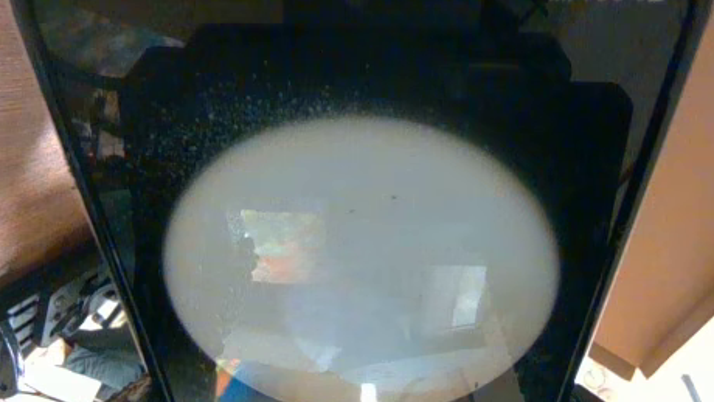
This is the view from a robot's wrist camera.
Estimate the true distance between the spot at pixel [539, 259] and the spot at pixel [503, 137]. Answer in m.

0.020

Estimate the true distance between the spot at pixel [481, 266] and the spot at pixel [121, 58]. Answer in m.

0.055

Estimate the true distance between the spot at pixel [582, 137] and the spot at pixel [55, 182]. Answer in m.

0.389

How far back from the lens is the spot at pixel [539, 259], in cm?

7.2

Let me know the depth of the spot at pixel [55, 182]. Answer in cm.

36.6

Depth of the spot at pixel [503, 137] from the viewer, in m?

0.065

